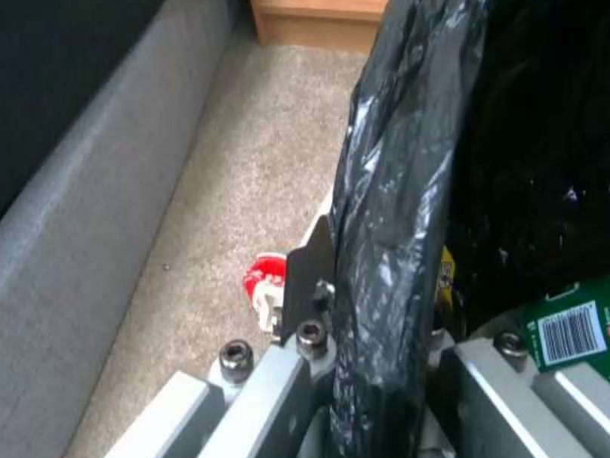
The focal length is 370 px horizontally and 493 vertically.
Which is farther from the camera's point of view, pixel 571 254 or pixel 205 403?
pixel 571 254

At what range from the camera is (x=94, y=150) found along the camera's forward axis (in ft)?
1.389

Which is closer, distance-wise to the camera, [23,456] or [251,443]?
[251,443]

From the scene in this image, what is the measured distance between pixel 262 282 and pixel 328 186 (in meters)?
0.180

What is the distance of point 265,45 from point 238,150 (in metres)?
0.247

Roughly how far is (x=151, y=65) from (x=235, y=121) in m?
0.178

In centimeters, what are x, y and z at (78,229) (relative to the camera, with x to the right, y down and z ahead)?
(-25.5, 0.0, 40.6)

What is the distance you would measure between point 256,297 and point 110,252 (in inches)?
7.71

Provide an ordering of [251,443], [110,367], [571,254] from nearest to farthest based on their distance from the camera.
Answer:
[251,443], [571,254], [110,367]

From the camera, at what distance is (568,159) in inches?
7.30

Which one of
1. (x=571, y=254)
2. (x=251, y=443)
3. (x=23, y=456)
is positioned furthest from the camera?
(x=23, y=456)

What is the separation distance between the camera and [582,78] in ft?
0.554

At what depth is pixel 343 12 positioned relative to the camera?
670 millimetres

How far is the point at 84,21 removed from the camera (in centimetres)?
41.9

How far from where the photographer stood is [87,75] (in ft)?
1.407

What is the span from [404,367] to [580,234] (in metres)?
0.159

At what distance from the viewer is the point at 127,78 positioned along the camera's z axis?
1.541 ft

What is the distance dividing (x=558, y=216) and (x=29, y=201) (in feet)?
1.462

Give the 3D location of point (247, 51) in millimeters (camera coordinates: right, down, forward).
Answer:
(-122, -279, 781)

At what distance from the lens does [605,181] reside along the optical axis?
17.9cm

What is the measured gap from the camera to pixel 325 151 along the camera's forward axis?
0.579 metres

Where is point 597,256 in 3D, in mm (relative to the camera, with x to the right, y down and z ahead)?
(148, 11, 189)

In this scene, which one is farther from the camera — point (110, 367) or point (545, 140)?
point (110, 367)
